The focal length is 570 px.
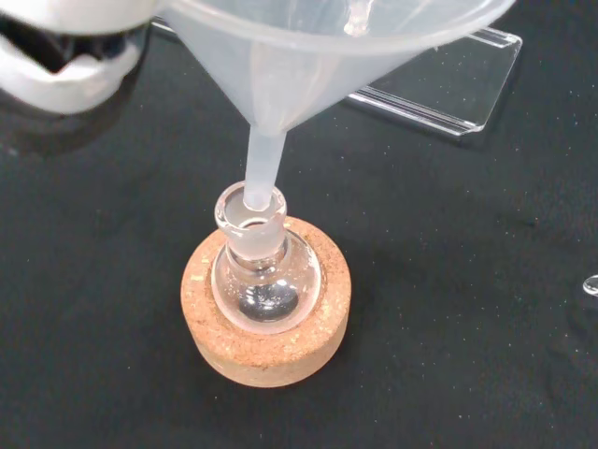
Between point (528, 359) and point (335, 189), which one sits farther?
point (335, 189)

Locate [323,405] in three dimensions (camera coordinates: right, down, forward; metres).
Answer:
(0.010, 0.082, 0.262)

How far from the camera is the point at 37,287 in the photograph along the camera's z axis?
293 millimetres

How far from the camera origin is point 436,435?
25.6 cm

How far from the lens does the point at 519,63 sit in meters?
0.39

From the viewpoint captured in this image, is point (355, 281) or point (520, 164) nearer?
point (355, 281)

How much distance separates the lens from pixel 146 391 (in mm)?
265

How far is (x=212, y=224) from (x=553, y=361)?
0.611 feet

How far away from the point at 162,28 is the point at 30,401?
0.26m

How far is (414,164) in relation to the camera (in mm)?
340

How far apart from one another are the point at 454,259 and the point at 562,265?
56 mm

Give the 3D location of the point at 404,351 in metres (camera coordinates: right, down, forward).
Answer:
(0.050, 0.061, 0.277)

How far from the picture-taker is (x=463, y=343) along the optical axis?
27.9 centimetres

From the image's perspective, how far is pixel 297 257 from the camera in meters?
0.25

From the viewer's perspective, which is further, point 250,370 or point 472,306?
point 472,306

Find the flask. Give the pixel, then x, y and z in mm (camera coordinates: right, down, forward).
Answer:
[266,273], at (-15, 20, 240)

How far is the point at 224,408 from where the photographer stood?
0.26 m

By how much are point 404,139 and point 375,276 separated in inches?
3.86
